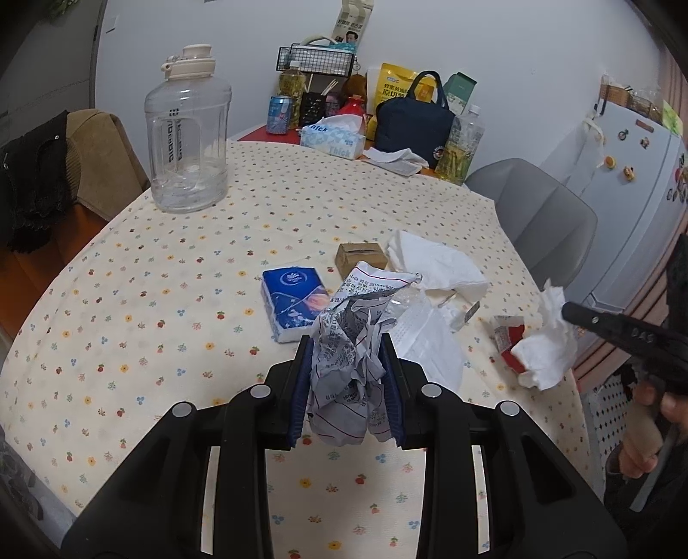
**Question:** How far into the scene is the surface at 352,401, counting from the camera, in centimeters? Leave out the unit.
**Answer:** 9.7

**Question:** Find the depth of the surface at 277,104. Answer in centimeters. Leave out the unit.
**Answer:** 59.6

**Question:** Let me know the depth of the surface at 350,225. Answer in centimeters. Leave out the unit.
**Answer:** 36.2

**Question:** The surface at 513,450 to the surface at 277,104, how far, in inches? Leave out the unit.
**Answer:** 30.8

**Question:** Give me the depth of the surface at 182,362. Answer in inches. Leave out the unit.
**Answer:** 6.7

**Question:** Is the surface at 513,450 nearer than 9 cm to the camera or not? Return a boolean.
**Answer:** true

